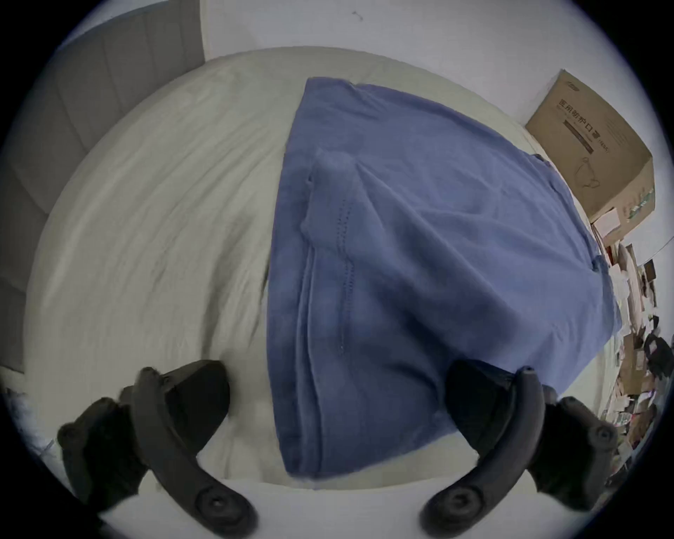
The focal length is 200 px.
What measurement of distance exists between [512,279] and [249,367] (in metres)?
0.174

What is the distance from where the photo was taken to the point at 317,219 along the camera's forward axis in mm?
97

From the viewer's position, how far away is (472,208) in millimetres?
129

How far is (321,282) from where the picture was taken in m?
0.087

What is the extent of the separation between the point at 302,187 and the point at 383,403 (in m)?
0.120

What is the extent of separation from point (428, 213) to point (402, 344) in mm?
83

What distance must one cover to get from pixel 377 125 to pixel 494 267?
0.159m

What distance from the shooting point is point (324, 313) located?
82 millimetres

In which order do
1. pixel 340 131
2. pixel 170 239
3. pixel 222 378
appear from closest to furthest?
pixel 222 378, pixel 170 239, pixel 340 131

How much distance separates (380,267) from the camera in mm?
89

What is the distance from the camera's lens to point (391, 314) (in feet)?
0.274

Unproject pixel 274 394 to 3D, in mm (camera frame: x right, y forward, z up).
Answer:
(-28, 74, -55)

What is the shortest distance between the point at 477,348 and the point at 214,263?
0.137m

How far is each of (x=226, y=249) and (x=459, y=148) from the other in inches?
9.39

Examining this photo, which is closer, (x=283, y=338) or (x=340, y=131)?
(x=283, y=338)

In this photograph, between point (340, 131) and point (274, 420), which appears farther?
point (340, 131)

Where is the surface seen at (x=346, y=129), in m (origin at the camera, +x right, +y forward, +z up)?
(0.008, 0.144, 0.121)

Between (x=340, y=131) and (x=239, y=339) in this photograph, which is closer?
(x=239, y=339)

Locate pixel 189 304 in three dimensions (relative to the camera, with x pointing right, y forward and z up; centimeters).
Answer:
(-7.3, 8.0, -1.6)

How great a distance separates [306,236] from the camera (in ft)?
0.325

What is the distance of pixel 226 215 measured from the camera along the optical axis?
0.099 meters

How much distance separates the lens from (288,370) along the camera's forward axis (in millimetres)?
80

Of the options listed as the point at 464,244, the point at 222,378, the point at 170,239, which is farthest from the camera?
the point at 464,244
